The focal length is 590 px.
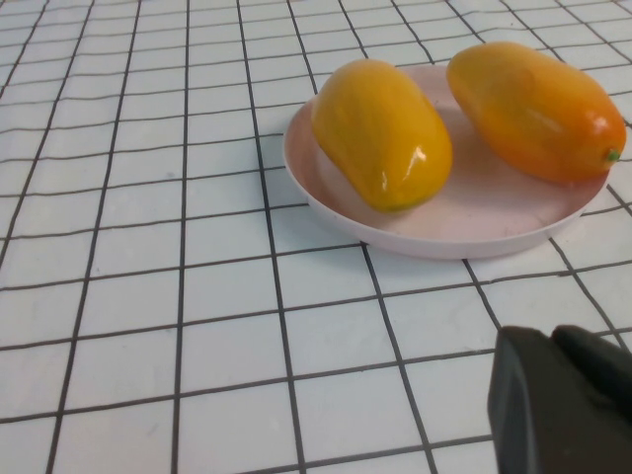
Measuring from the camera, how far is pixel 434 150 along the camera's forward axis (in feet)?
0.990

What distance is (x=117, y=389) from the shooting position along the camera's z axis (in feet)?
0.851

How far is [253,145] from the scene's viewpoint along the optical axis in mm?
399

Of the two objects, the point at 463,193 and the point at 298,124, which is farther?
the point at 298,124

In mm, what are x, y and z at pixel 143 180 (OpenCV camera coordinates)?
(-106, -41, 376)

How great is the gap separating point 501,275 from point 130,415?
18.4 cm

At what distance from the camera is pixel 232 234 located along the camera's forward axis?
1.087 feet

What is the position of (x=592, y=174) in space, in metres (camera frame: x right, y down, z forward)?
(0.146, -0.037, 0.315)

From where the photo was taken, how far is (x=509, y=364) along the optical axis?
0.331ft

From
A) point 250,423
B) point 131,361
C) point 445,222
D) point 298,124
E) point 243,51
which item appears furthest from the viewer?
point 243,51

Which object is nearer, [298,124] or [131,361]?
[131,361]

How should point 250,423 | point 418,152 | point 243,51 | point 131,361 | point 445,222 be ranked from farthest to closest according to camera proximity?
point 243,51
point 445,222
point 418,152
point 131,361
point 250,423

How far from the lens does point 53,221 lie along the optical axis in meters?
0.349

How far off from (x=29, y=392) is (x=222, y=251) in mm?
114

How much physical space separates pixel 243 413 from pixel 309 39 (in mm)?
371

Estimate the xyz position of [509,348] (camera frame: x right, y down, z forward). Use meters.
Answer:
(0.034, 0.018, 0.103)

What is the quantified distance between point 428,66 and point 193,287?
23.4cm

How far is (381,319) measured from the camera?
279mm

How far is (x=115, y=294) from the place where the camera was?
302 mm

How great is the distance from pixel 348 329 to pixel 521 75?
0.558 ft

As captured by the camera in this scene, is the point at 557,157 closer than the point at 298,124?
Yes

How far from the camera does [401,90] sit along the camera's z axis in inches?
12.68

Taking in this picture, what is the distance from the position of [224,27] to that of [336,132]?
0.919 ft
